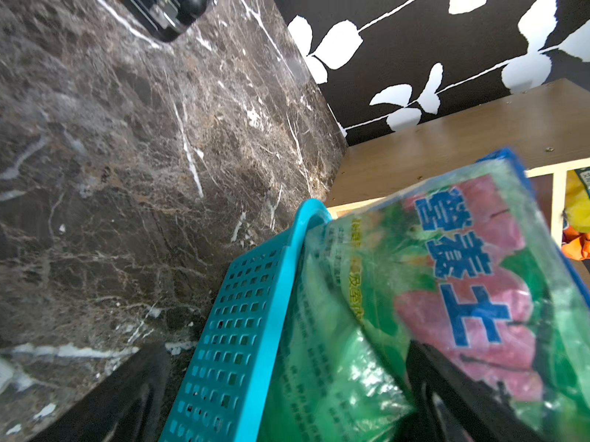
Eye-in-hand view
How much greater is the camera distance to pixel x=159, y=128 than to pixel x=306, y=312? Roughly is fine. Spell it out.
six centimetres
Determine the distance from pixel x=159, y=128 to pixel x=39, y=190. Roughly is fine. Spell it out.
ten centimetres
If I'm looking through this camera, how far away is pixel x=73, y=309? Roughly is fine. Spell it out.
fifteen centimetres
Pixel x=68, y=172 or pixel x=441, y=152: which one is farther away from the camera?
pixel x=441, y=152
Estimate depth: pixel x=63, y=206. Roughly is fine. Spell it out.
fifteen centimetres
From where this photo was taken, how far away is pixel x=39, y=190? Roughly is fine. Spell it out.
fourteen centimetres
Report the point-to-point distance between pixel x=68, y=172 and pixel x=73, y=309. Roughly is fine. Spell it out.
eight centimetres
